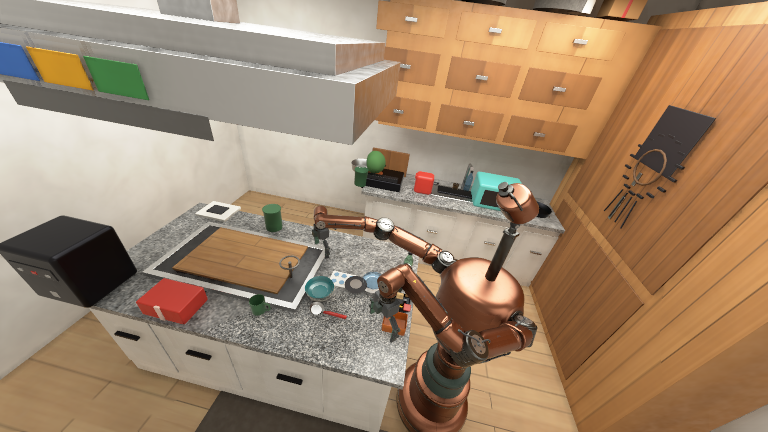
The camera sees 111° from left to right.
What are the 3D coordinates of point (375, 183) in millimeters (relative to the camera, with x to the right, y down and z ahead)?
(-94, -361, 2986)

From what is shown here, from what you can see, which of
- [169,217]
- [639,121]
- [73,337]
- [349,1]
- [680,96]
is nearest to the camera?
[680,96]

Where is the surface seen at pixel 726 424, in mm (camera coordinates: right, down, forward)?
(2041, 1242, 1603)

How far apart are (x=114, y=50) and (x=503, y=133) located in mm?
2723

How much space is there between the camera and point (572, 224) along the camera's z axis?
2635mm

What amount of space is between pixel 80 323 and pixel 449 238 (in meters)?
3.503

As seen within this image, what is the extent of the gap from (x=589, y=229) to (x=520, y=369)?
1394 millimetres

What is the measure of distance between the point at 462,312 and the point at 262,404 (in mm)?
1710

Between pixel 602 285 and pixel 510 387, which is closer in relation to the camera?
pixel 602 285

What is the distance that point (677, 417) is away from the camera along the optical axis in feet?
5.312

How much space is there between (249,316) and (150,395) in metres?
1.211

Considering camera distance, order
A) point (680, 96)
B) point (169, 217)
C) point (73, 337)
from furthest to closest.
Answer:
point (169, 217)
point (73, 337)
point (680, 96)

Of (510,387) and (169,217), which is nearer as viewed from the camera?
(510,387)

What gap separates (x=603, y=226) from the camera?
2.215 metres

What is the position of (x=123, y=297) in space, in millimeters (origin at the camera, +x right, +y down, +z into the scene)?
(-1517, 475, 1567)

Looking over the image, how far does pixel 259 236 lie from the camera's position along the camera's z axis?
2.062 m

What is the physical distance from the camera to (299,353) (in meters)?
1.418

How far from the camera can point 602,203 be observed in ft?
7.481

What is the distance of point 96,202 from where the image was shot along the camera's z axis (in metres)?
2.281

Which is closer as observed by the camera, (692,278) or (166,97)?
(166,97)

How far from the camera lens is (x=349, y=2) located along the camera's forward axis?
2.785 metres

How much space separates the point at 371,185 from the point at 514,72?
170.5 centimetres

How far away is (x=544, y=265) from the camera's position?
2992 millimetres
